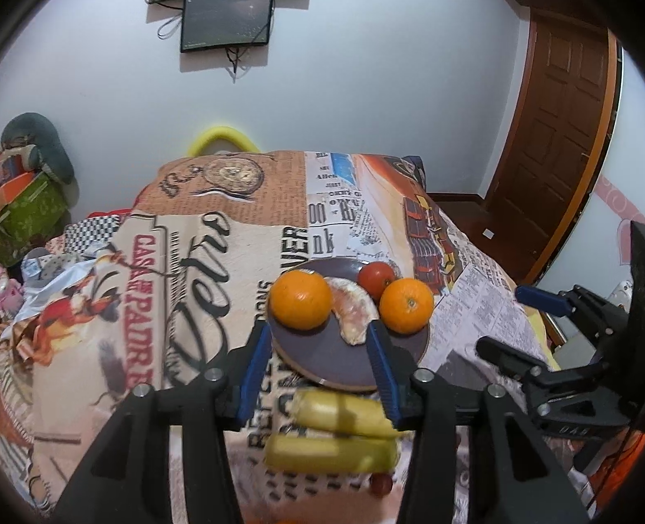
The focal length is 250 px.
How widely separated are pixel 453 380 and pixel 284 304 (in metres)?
0.21

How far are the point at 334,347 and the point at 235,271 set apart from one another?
0.555ft

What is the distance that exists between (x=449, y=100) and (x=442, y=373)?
1.71m

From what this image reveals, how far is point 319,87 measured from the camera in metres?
1.05

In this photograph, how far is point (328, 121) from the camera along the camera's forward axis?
1.20 metres

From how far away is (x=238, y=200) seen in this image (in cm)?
43.5

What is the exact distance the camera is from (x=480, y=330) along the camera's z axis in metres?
0.30

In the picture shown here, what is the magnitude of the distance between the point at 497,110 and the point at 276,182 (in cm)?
201.7

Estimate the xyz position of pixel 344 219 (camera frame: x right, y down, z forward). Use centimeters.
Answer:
(3.8, -7.5, 44.1)

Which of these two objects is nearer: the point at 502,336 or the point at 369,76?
the point at 502,336

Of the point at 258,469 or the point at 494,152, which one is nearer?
the point at 258,469

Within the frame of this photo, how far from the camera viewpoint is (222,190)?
1.389ft

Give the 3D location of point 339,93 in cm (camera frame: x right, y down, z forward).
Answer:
(9.1, -87.1, 110.0)

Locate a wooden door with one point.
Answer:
[559, 132]

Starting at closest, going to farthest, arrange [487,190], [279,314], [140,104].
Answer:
[279,314], [140,104], [487,190]

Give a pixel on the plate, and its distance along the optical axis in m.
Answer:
[320, 359], 0.247 m

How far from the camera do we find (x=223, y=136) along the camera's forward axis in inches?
41.17

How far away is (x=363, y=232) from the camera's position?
42.7 centimetres

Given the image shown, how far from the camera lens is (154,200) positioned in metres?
0.39
